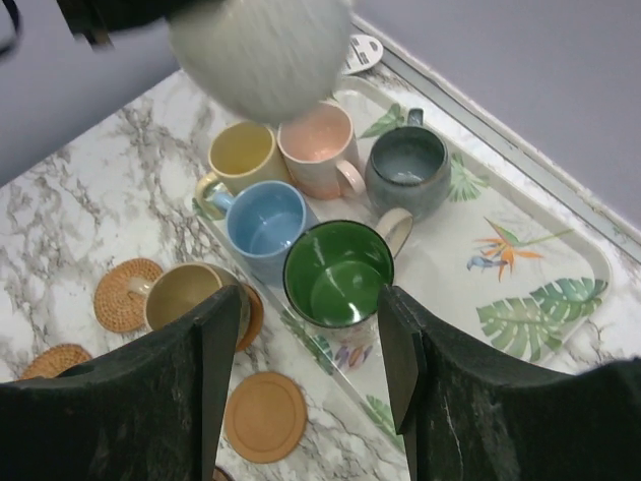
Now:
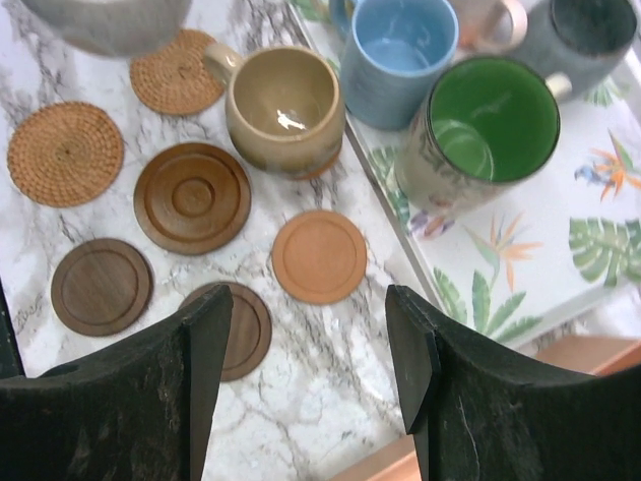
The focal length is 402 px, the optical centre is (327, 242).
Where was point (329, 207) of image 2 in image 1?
[265, 368]
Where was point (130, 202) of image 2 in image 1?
hidden
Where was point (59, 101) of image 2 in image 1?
[46, 348]
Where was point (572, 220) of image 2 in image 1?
[479, 309]
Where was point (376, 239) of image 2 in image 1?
[310, 384]
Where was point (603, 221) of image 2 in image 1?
[509, 299]
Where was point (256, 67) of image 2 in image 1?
[164, 287]
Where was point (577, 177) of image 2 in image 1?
[470, 269]
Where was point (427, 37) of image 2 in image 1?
[297, 208]
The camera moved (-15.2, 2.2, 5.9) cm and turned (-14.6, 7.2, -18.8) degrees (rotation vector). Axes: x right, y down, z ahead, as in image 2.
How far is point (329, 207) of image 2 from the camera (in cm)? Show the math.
Same point in image 1: (265, 368)
Lens distortion: small
With the camera's turn undone = (265, 368) rotated by (14.6, -7.2, 18.8) degrees = (195, 231)
Shift in x = 195 − 329 = -134 px
Pixels from centre = 195 − 327 = -132 px
Depth = (focal length × move right − pixels from centre × move ahead) / shift = (402 × (-15.2) − (-132) × 5.9) / (-134) = (-6110.4 − (-778.8)) / (-134) = -5331.6 / (-134) = 39.8 cm
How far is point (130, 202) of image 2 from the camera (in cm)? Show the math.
Same point in image 1: hidden, so can't triangulate
Depth ≈ 38.4 cm
